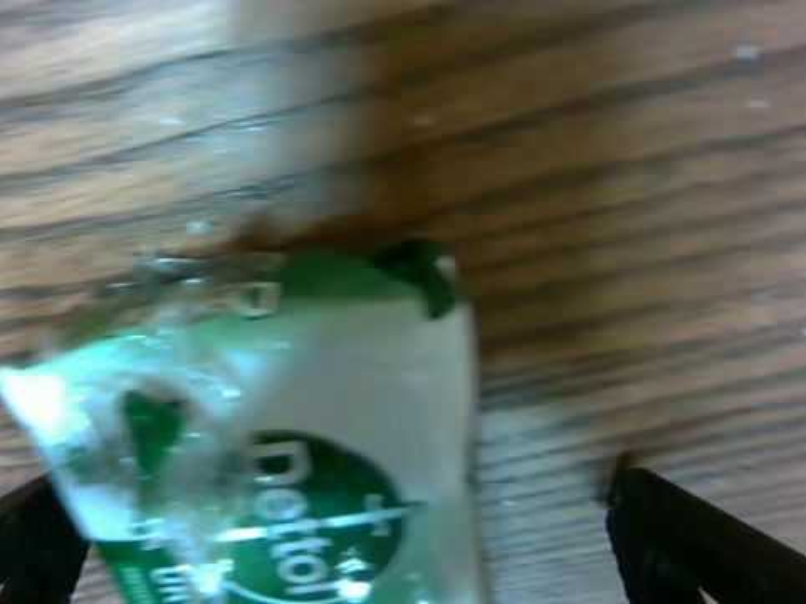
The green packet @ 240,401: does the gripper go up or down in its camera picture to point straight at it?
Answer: That's a move up.
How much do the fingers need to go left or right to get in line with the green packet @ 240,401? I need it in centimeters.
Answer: 1.1 cm left, approximately.
